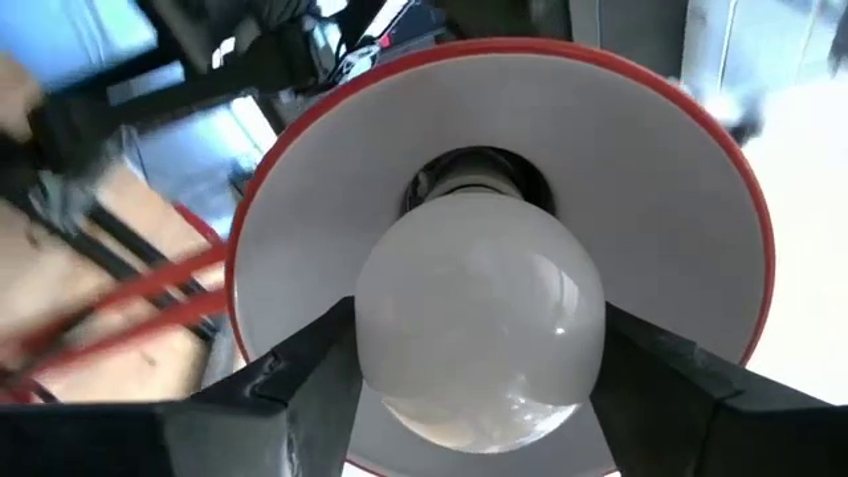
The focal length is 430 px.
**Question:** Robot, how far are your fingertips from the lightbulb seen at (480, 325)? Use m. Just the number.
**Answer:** 0.030

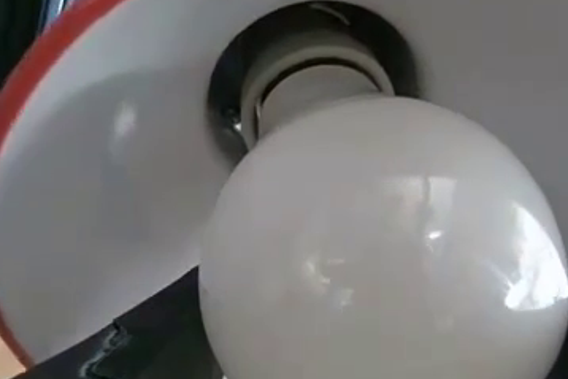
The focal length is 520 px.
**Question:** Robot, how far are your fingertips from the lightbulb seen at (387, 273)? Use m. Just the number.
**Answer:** 0.041

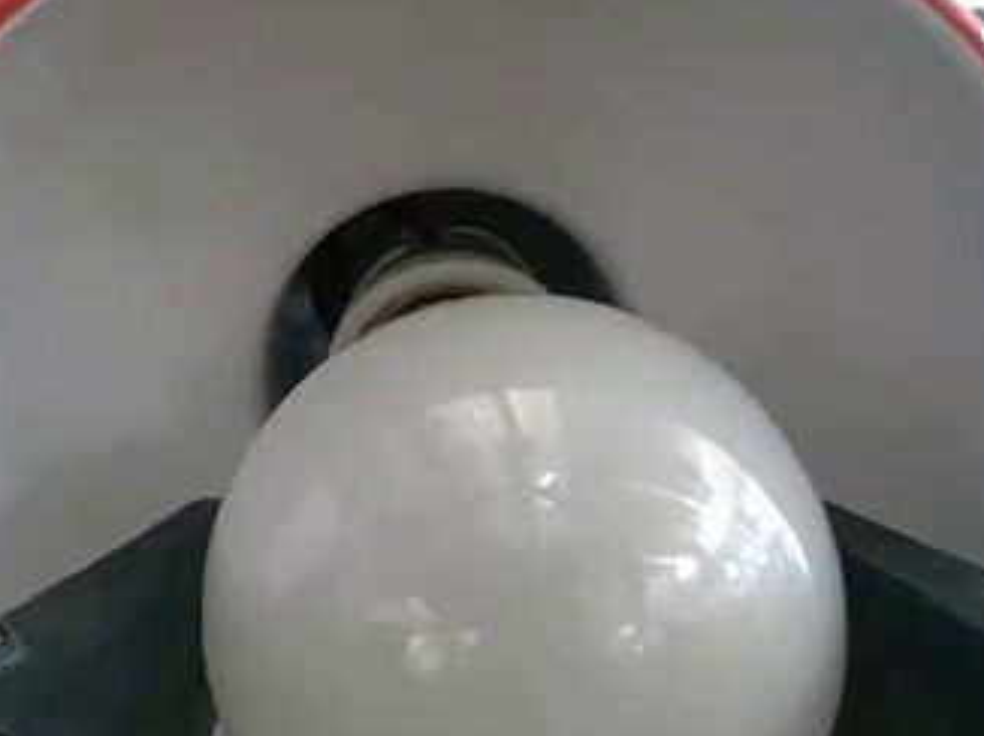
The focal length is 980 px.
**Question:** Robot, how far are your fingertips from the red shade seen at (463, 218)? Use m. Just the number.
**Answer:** 0.041

